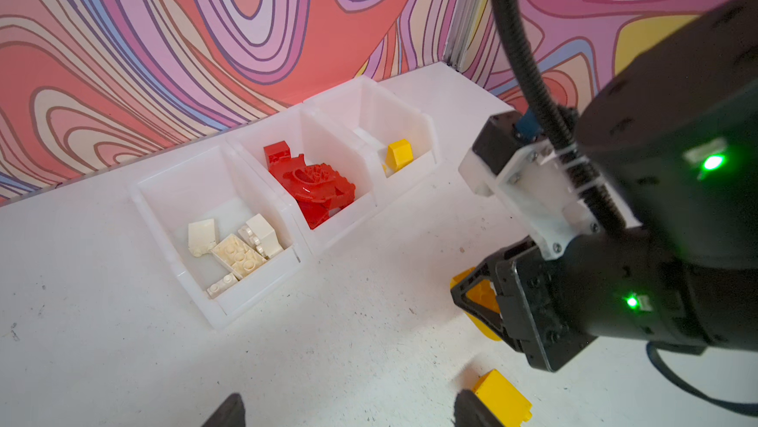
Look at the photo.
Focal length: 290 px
Prompt: If this image were spun half a turn, would the gripper appear left of the small yellow brick at pixel 398,154?
Response: No.

Prompt: If the loose yellow brick at pixel 503,403 slid sideways at a constant speed, which way, right or left, would get it out of the photo later?
Response: Left.

Prompt: In an image editor, if I drag the small yellow brick at pixel 398,154 horizontally until it overlaps the gripper, which direction, left or right, do I drag?
Response: Left.

